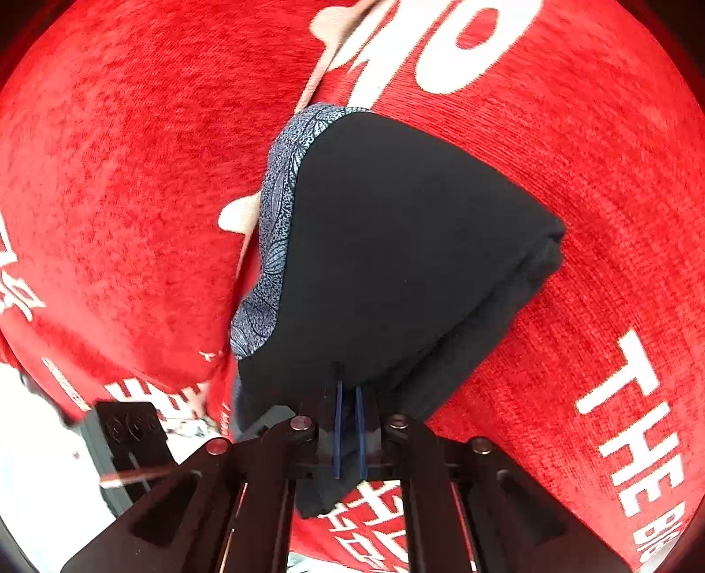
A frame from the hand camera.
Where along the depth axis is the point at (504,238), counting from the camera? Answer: 8.5cm or so.
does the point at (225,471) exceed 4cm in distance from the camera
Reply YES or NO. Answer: YES.
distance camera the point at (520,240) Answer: 8.1cm, roughly.
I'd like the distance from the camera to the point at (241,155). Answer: I'd estimate 20.1cm.
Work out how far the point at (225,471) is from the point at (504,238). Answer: They're about 12.0cm apart.
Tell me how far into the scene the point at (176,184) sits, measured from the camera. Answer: The depth is 18.7cm.
